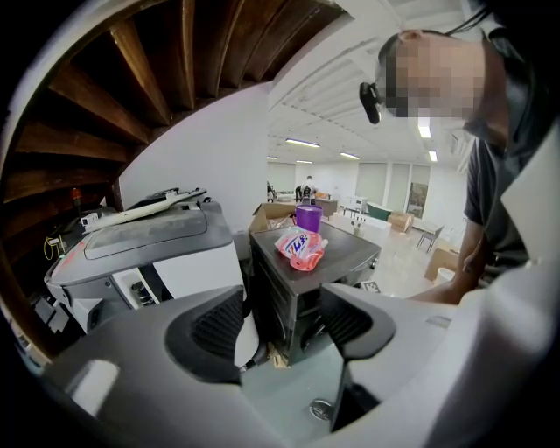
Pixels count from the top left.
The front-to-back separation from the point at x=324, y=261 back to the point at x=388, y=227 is 222.1 cm.
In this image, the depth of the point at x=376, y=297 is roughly 7.5 cm.
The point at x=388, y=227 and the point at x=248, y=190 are 329.8 cm apart.
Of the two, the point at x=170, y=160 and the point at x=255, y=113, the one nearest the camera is the point at x=170, y=160.
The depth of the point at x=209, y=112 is 104.5 cm.
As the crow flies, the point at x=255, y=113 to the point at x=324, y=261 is 176.6 cm.
